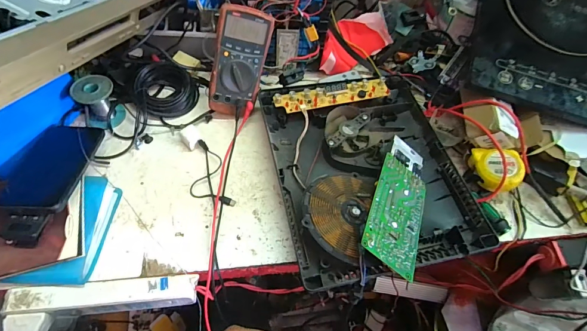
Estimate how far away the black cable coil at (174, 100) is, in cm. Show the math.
Edges: (132, 88), (198, 89)
Physical size ≈ 11.7 cm
Size in pixels = sqrt((198 - 132)^2 + (89 - 88)^2) = 66 px
Focal length ≈ 330 px
Distance from the camera = focal length * physical size / size in pixels = 330 * 11.7 / 66 = 58.5 cm
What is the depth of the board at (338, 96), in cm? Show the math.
Edges: (274, 105), (386, 85)
Physical size ≈ 19.9 cm
Size in pixels = sqrt((386 - 274)^2 + (105 - 85)^2) = 114 px
Distance from the camera = focal length * physical size / size in pixels = 330 * 19.9 / 114 = 57.6 cm
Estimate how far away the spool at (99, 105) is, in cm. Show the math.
Edges: (83, 76), (115, 128)
Physical size ≈ 9.9 cm
Size in pixels = sqrt((115 - 83)^2 + (128 - 76)^2) = 61 px
Distance from the camera = focal length * physical size / size in pixels = 330 * 9.9 / 61 = 53.6 cm
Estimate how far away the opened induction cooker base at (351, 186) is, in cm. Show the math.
Edges: (342, 81), (389, 275)
Physical size ≈ 30.6 cm
Size in pixels = sqrt((389 - 342)^2 + (275 - 81)^2) = 200 px
Distance from the camera = focal length * physical size / size in pixels = 330 * 30.6 / 200 = 50.5 cm
